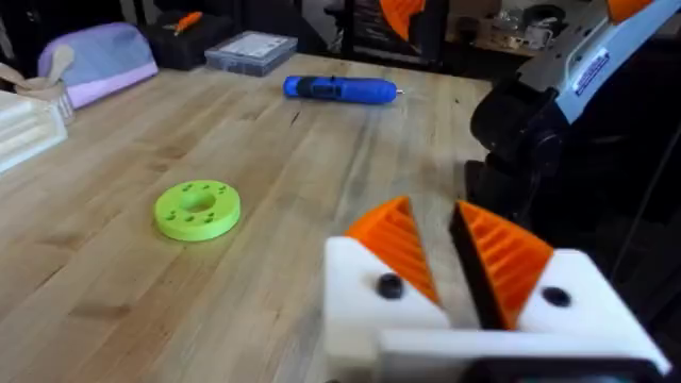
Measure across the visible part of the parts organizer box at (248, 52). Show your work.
True size ~ 16.0 cm
Edges: (213, 47), (288, 59)
Apparent size = sqrt((288 - 213)**2 + (59 - 47)**2) = 76 px
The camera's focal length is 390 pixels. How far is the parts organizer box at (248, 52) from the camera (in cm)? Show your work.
Depth = focal length * true size / apparent size = 390 * 16.0 / 76 = 82.1 cm
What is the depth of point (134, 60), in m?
0.702
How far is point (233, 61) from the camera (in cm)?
78.2
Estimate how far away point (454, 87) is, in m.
0.821
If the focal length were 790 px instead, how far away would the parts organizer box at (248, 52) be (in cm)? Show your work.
Depth = focal length * true size / apparent size = 790 * 16.0 / 76 = 166.3 cm
